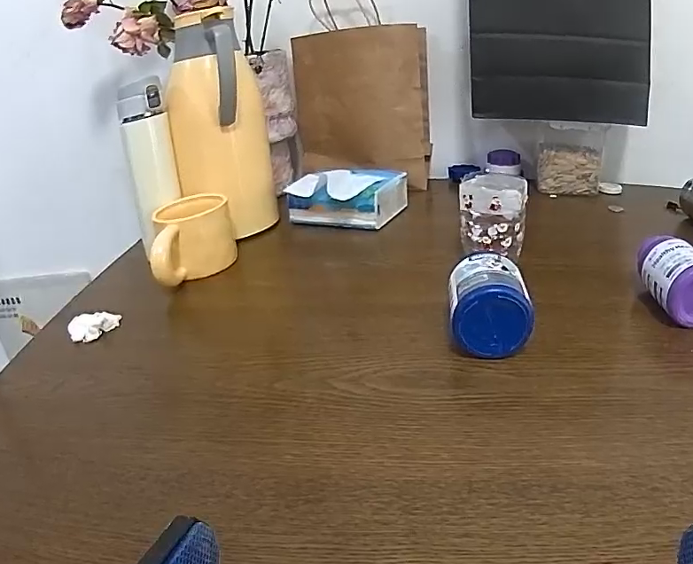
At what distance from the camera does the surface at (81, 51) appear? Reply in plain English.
The camera sees the surface at (81, 51) at a depth of 952 millimetres.
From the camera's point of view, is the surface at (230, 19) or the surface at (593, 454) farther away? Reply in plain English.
In this photo, of the surface at (593, 454) and the surface at (230, 19), the more distant one is the surface at (230, 19).
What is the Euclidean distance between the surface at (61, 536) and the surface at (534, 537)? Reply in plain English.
The estimated distance from the surface at (534, 537) to the surface at (61, 536) is 288 millimetres.
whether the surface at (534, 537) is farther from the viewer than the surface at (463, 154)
no
